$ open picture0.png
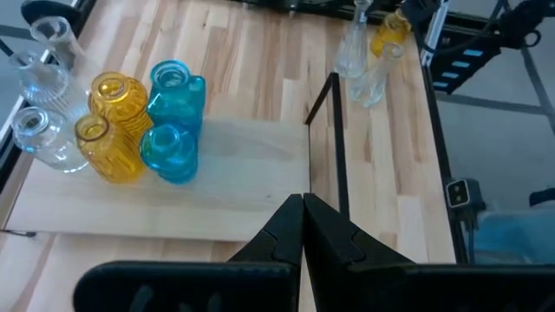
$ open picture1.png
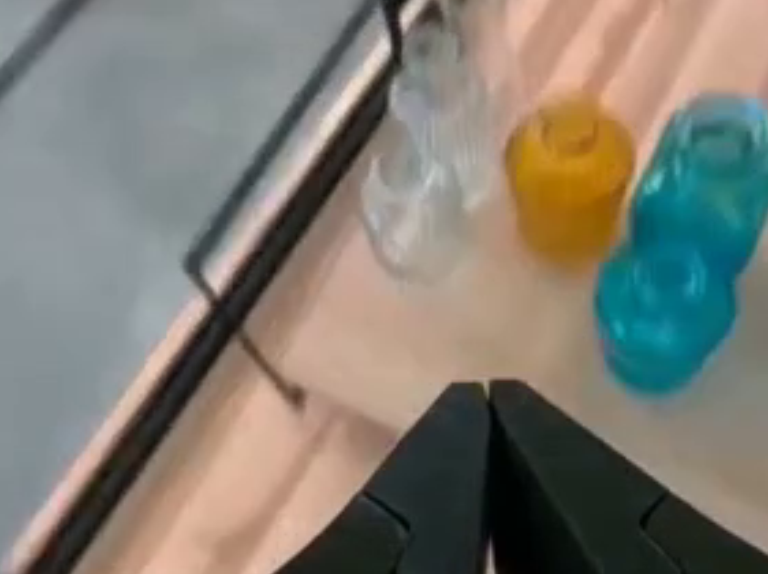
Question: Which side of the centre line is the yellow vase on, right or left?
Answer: right

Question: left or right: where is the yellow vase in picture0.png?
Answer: left

